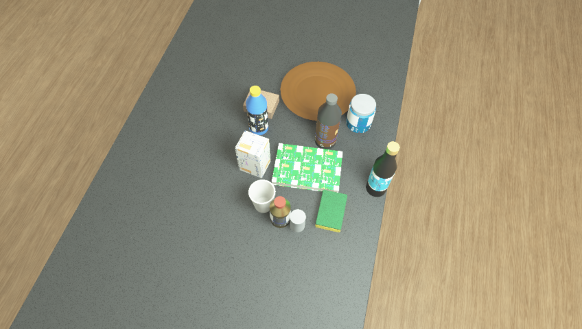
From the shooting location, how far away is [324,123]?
46.70 inches

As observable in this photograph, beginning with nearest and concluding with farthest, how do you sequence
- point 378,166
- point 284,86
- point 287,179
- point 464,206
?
point 378,166, point 287,179, point 284,86, point 464,206

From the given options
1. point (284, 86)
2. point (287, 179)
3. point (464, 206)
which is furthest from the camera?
point (464, 206)

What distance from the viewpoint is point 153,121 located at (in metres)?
1.348

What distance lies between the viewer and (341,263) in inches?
44.39

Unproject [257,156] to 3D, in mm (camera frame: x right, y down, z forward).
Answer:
(-91, -21, 1143)

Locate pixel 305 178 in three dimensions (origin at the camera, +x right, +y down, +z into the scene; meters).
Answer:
(0.043, 0.041, 1.230)

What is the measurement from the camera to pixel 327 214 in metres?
1.168

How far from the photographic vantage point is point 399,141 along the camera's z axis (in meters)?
2.289

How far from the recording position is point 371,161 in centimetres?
128.4

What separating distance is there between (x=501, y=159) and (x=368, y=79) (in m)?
1.198

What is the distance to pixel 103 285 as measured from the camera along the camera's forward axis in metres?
1.092

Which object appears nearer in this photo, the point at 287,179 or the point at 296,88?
the point at 287,179

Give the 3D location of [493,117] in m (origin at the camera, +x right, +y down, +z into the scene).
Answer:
(1.147, -0.266, 2.375)

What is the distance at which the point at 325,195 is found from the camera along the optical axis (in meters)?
1.197

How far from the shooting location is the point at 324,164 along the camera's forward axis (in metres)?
1.254

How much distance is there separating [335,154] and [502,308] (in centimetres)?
120.2

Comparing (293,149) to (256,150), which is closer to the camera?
(256,150)

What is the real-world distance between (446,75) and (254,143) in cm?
177.9

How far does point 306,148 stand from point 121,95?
1.575 m

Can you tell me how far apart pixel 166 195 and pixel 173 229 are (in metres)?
0.111

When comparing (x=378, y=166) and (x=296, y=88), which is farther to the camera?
(x=296, y=88)

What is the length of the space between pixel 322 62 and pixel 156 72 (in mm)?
575
